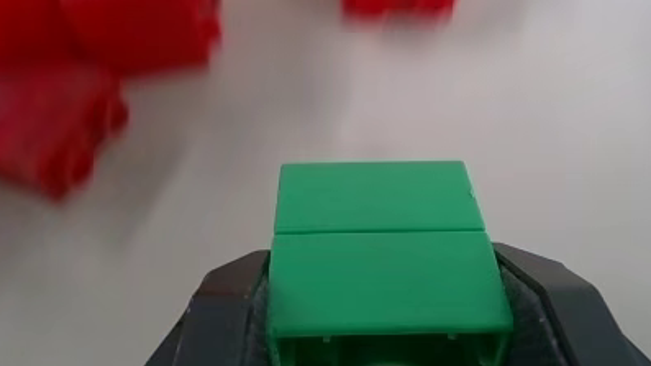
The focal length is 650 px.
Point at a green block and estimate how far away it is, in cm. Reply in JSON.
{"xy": [328, 196], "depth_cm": 10.1}
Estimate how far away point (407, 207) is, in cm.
9.8
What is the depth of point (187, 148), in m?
0.176
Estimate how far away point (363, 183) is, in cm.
10.5
